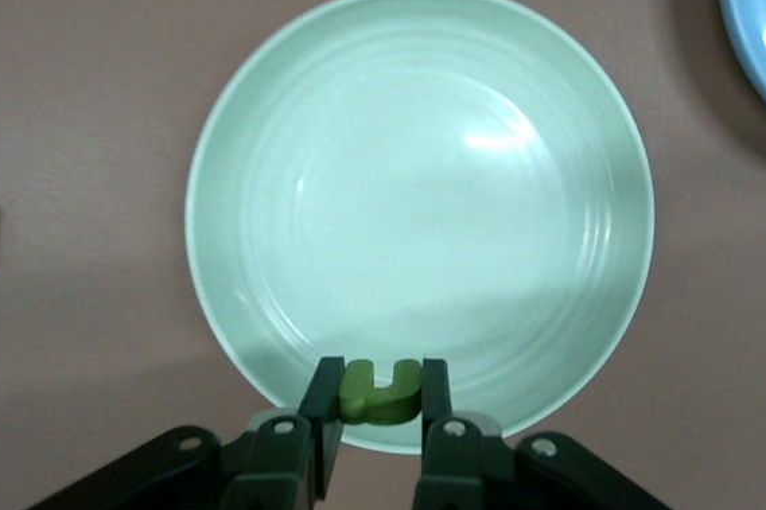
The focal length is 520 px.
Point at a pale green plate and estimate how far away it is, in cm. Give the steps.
Location: (420, 174)
Opposite edges: (191, 174), (652, 230)
Size in pixels = sqrt((652 - 191)**2 + (230 - 174)**2) = 464 px
Actual size ~ 19.4 cm
Depth = focal length * actual size / size in pixels = 520 * 19.4 / 464 = 21.7 cm
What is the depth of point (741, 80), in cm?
25.8
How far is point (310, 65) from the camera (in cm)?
22.5
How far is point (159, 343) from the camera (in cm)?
23.5
